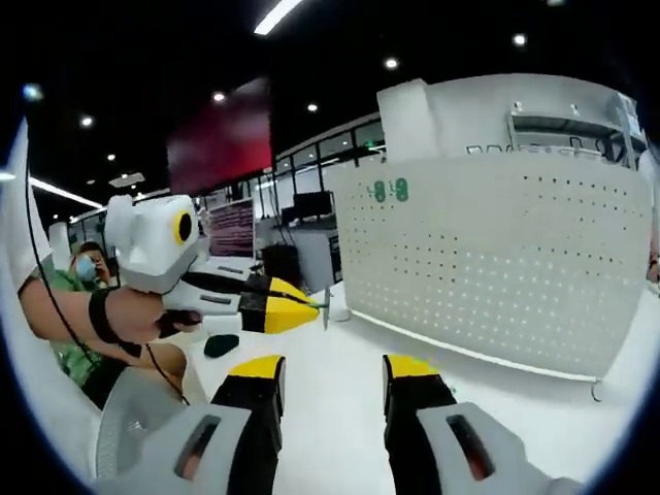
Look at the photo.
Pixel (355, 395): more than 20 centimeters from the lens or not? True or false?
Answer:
true
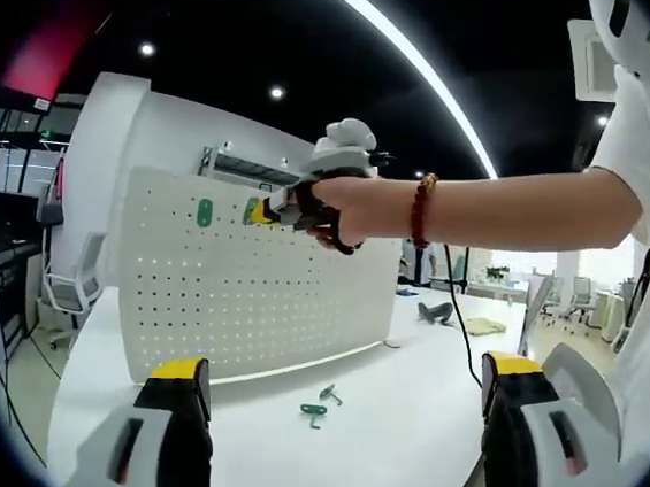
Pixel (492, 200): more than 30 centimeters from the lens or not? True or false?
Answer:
false
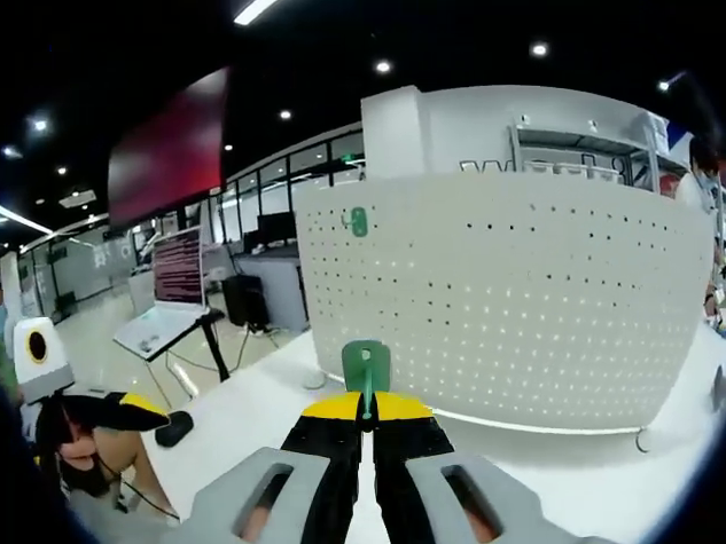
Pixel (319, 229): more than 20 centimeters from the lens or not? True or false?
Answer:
true
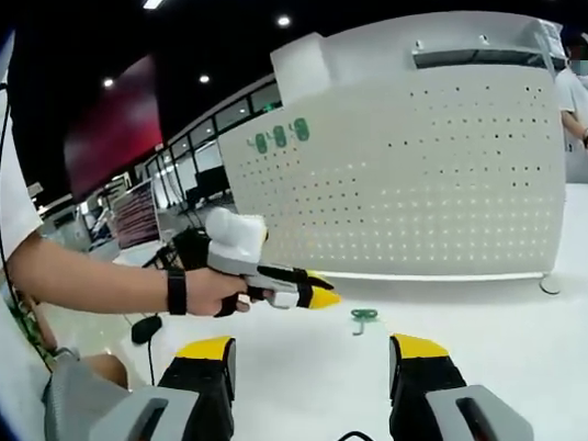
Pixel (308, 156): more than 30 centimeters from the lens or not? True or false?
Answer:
true
